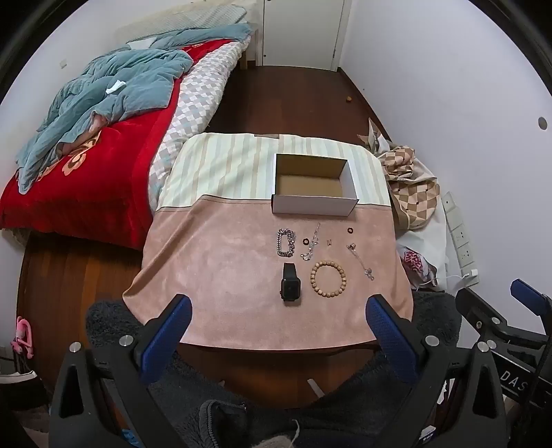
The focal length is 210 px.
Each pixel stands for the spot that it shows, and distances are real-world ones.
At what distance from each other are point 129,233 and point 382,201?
779 mm

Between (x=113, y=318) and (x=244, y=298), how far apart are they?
0.920 feet

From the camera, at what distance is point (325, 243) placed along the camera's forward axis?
17.73 inches

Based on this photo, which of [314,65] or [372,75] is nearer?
[372,75]

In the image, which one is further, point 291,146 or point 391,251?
point 291,146

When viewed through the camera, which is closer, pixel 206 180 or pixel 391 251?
pixel 391 251

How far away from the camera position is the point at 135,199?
1.575 ft

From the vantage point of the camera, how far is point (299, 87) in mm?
1614

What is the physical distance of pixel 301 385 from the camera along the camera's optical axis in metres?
0.68

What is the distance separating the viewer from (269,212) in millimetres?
476

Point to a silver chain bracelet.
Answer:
(286, 242)

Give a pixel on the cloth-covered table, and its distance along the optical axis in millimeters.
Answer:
(220,262), 419 millimeters

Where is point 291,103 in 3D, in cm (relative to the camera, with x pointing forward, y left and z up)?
(145.7, -11.3, 103.3)

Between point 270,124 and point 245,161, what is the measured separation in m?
0.96

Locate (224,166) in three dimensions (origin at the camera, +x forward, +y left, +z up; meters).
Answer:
(0.521, 0.139, 0.175)

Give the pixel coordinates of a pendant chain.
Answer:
[361,260]

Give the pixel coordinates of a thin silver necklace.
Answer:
(312, 243)

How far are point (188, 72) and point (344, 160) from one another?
0.92 metres

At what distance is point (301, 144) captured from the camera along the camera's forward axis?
22.78 inches

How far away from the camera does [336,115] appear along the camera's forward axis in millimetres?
1422

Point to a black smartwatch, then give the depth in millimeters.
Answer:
[290, 283], 357 millimeters

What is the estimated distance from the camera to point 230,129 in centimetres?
127.5

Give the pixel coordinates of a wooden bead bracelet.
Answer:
[328, 278]
